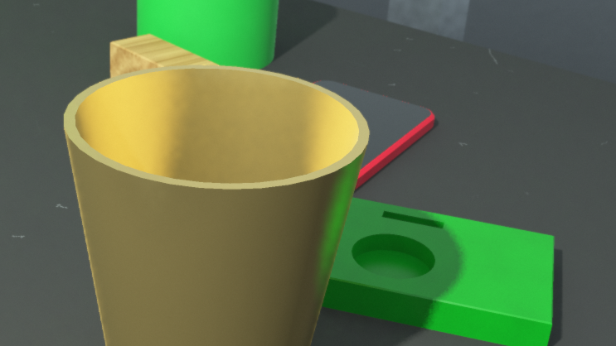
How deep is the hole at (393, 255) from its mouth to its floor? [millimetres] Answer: 8
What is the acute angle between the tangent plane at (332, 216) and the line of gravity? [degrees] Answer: 9
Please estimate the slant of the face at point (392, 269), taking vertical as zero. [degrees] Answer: 90
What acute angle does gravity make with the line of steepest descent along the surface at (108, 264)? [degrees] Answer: 8
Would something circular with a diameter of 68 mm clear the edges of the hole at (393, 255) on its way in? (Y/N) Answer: N
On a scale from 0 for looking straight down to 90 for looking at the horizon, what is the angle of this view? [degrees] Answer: 63
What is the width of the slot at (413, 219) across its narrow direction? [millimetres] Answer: 6
